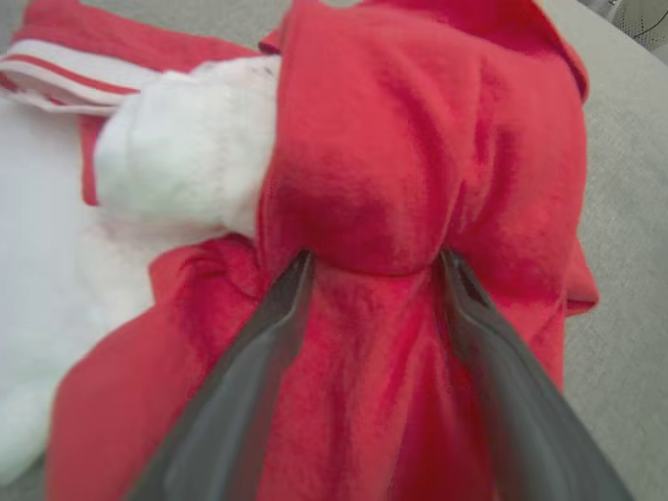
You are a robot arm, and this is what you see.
Operator: Give me the direct distance from the point at (523, 76) to the point at (525, 308). Use centimeters. Reply in plain English.
Robot: Best guess: 6.8 centimeters.
Operator: Which lies at a shorter distance from the camera: the point at (494, 347) or the point at (525, 308)? Reply in plain English.
Robot: Going with the point at (494, 347).
Operator: what is distance of the point at (547, 101) to the camera
Use centimeters. Reply in plain English.
Robot: Depth: 9.1 centimeters.
Operator: How far is the point at (298, 75) located from the point at (370, 115)? Use centimeters. Reply in plain English.
Robot: roughly 2.1 centimeters
